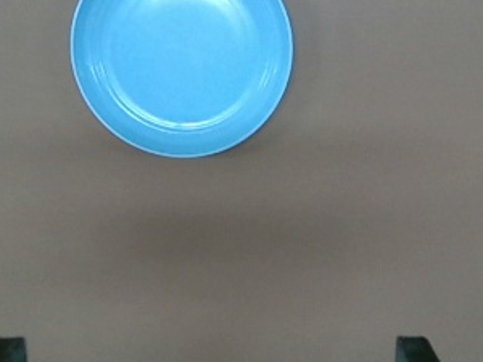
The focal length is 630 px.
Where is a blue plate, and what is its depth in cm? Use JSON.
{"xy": [181, 44], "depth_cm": 57.3}
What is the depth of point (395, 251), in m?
0.624
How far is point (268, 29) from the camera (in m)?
0.567
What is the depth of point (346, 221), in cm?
61.7
